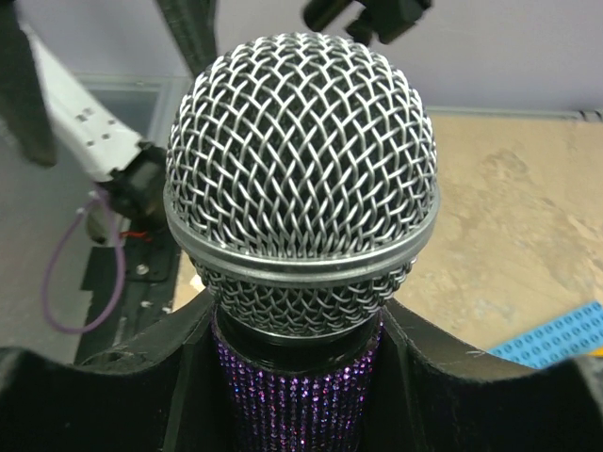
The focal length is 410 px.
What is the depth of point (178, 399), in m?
0.07
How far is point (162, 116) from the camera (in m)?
0.71
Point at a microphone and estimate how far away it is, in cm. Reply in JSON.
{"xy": [302, 195], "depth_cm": 6.3}
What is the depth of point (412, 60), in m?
0.69
